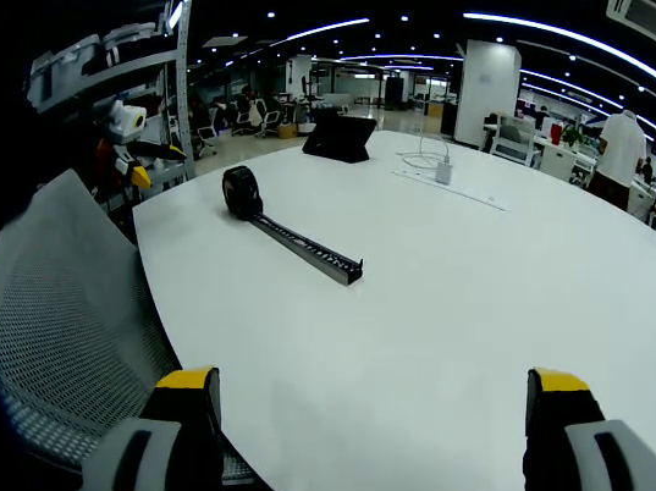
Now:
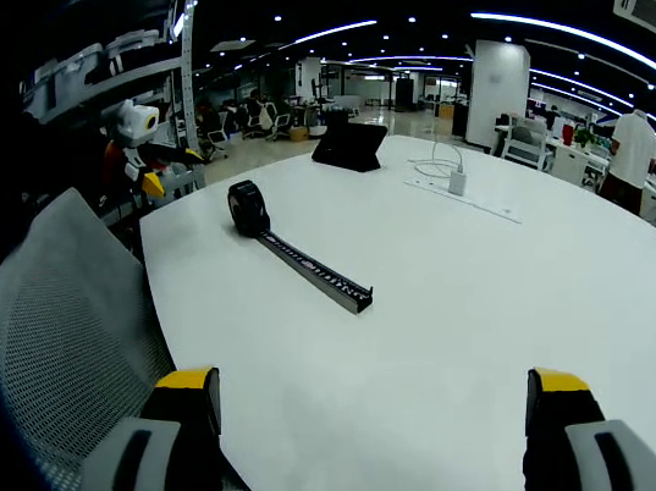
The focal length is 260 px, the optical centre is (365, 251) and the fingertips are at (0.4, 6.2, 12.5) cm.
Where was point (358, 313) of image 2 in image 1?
[349, 285]
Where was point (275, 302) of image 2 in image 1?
[268, 277]
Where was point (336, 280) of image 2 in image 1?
[327, 255]
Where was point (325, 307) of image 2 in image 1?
[317, 282]
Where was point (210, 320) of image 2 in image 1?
[205, 297]
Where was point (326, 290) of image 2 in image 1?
[317, 264]
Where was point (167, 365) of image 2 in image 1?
[164, 347]
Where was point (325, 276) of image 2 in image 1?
[317, 252]
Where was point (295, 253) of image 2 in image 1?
[287, 233]
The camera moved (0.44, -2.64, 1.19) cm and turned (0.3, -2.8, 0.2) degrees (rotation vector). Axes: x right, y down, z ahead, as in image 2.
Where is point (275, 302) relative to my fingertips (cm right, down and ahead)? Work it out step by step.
In image 1: (268, 277)
Lens distortion: small
Corrected for the turn = (268, 277) rotated by (-0.3, 2.8, -0.2) degrees = (282, 278)
Shift in y = 278 - 302 = -24 px
Pixels from centre = 278 - 251 = 27 px
Depth = (focal length * move down - pixels from centre * move ahead) / shift = (260 * (-2.64) - 27 * 1.19) / (-24) = (-686.4 - 32.13) / (-24) = -718.53 / (-24) = 29.9 cm
Right of the camera ~ -11.0 cm
Down from the camera ~ 6.2 cm
Offset = (right, down, depth) - fingertips = (-11.0, 6.2, 29.9) - (0.4, 6.2, 12.5) = (-11.4, 0.0, 17.4) cm
Would closing now pinch that exact spot? no
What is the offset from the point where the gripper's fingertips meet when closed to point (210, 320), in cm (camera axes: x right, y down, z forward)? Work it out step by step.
In image 1: (205, 297)
Lens distortion: too large to triangulate
Depth by eye ~ 26.2 cm
Right of the camera ~ -18.4 cm
Down from the camera ~ 8.3 cm
Offset = (right, down, depth) - fingertips = (-18.4, 8.3, 26.2) - (0.4, 6.2, 12.5) = (-18.8, 2.1, 13.7) cm
Would closing now pinch that exact spot? no
